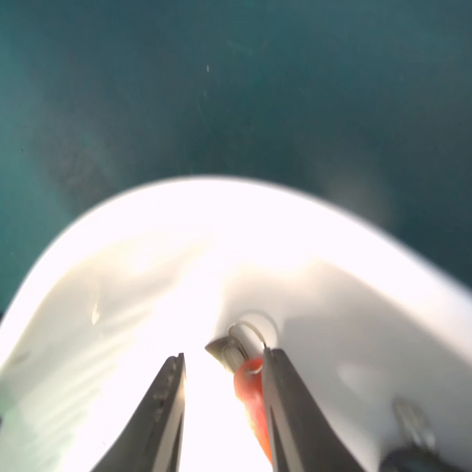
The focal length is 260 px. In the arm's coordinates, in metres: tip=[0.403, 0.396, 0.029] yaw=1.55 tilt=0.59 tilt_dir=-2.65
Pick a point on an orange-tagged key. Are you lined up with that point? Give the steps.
Orange-tagged key: pixel (249, 392)
Spot straight below the gripper: (235, 373)
Error right in the picture ≈ 0.005 m
Error up in the picture ≈ -0.005 m
Picture right, in the arm's axes = (cos(yaw), sin(yaw)) = (cos(1.55), sin(1.55)) = (0.021, 1.000)
Picture up, in the arm's axes = (-sin(yaw), cos(yaw)) = (-1.000, 0.021)
Move = error right · picture right + error up · picture up = 0.005 · (0.021, 1.000) + (-0.005) · (-1.000, 0.021) = (0.005, 0.005) m
Target = tip + move = (0.403, 0.396) + (0.005, 0.005) = (0.408, 0.401) m
Length of the move = √(0.005² + 0.005²) = 0.007 m
Lined up (within 0.02 m)? 0.007 < 0.02, so yes
